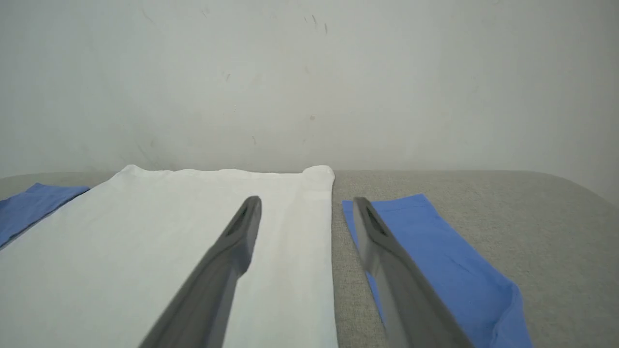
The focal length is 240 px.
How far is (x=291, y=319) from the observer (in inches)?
6.86

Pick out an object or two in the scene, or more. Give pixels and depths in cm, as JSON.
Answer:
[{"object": "blue sleeve", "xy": [434, 256], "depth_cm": 21.6}, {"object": "white wall", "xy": [309, 72], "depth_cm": 41.6}]

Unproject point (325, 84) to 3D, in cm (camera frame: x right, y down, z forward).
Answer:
(3.1, -15.8, 42.6)

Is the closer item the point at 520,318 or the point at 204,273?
the point at 204,273

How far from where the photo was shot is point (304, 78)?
1.385ft

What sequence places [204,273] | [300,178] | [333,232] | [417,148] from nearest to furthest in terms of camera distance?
[204,273] → [333,232] → [300,178] → [417,148]

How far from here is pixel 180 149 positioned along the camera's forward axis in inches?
20.58

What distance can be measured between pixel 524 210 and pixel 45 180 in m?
0.710

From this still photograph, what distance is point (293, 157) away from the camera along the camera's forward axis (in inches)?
20.43

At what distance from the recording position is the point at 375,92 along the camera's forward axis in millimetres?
429

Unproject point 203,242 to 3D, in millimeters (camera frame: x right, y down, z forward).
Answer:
(-105, 71, 239)

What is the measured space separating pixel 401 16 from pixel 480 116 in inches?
9.55

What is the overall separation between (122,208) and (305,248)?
241 millimetres

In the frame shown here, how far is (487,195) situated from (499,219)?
0.051 m

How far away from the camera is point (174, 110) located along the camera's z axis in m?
0.470

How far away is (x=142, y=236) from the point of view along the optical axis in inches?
9.85

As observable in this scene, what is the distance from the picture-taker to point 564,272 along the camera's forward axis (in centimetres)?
20.0

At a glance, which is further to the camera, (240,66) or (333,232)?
(240,66)
